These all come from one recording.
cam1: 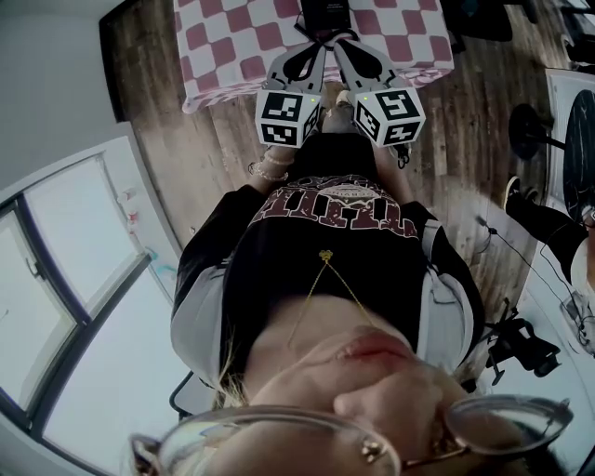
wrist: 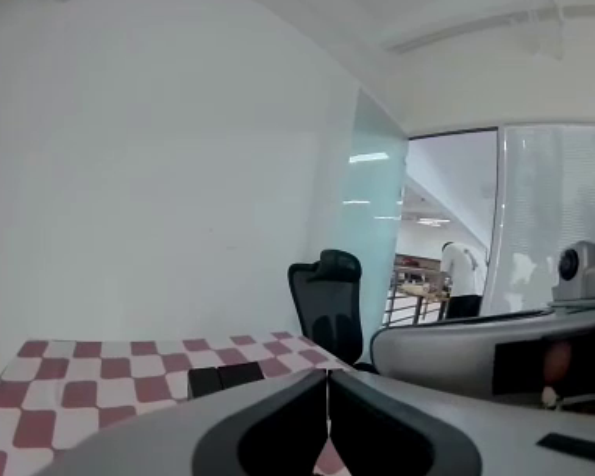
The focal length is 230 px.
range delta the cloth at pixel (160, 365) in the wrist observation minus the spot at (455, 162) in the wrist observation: -1.85 m
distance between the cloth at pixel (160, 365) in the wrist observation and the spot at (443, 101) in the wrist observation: 2.79 m
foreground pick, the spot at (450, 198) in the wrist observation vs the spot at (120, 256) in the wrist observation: the spot at (120, 256) in the wrist observation
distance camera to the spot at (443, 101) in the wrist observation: 1.90 m
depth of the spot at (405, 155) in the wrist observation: 2.19 m
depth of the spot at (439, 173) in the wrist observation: 2.46 m
